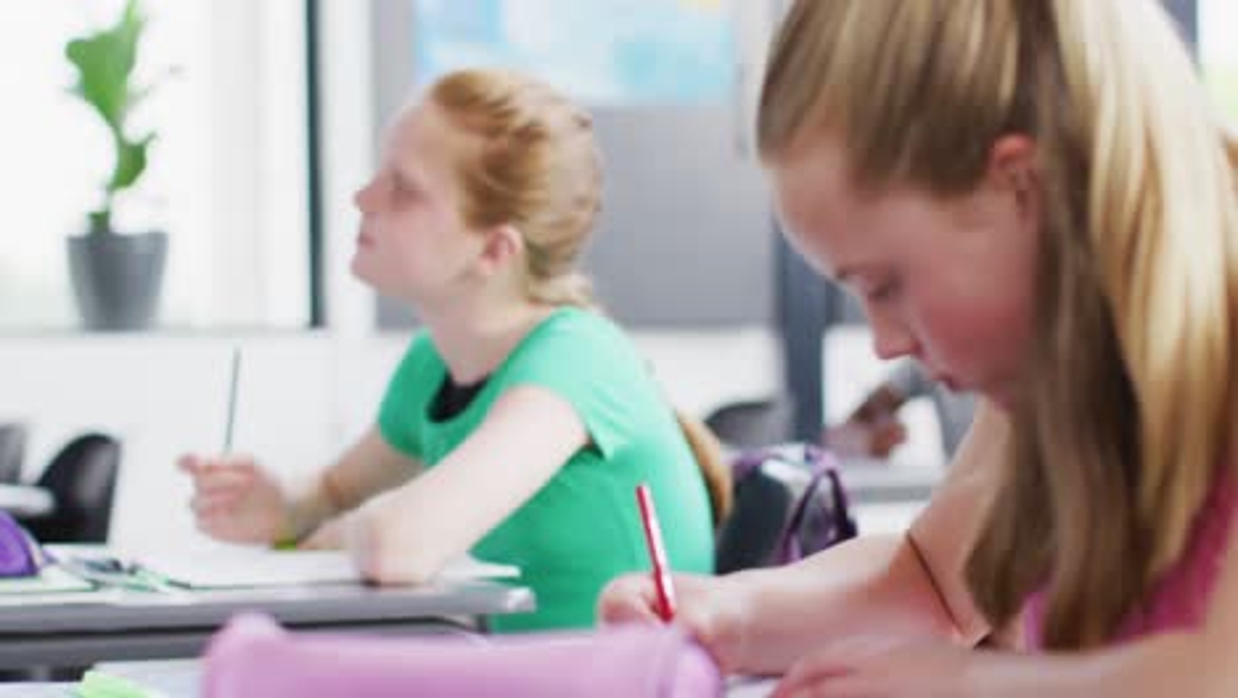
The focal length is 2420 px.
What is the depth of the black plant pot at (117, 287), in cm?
515.2
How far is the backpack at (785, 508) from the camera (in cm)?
251.2
